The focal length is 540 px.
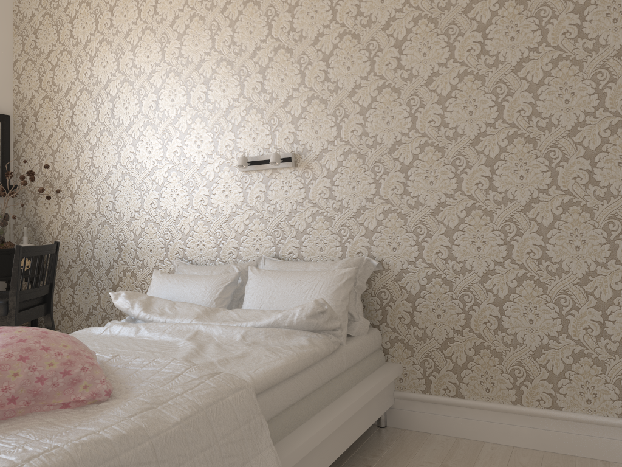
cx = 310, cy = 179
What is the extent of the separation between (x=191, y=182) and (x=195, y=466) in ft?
6.41

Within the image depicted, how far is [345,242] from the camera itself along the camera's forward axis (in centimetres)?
254

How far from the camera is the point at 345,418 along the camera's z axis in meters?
1.84

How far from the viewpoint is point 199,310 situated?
2.29m

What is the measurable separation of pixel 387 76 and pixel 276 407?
4.97 feet

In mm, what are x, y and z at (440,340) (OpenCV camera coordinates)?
(559, 694, 2309)

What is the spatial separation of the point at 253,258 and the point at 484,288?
116cm

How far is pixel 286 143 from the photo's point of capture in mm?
2720

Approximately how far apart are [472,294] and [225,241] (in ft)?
4.27

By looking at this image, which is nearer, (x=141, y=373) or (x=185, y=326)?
(x=141, y=373)

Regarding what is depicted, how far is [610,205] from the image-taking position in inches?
79.9

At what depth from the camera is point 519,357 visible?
7.08 feet

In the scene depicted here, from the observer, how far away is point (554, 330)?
210cm

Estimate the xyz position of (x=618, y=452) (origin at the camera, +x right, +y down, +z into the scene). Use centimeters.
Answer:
(113, 100, 197)

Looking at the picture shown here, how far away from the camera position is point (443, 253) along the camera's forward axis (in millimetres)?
2319

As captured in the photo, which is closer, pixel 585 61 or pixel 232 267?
pixel 585 61

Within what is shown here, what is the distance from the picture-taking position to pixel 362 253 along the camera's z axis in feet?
8.19

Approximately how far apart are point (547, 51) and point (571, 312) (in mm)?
1036

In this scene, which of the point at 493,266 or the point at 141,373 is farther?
the point at 493,266

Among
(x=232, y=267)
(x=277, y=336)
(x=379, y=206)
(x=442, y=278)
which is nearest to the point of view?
(x=277, y=336)

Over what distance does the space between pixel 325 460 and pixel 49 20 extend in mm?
3300

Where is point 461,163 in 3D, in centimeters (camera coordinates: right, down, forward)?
(65, -7, 230)

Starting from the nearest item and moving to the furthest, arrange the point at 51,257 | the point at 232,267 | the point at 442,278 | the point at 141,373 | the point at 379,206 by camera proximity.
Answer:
the point at 141,373 < the point at 442,278 < the point at 379,206 < the point at 232,267 < the point at 51,257
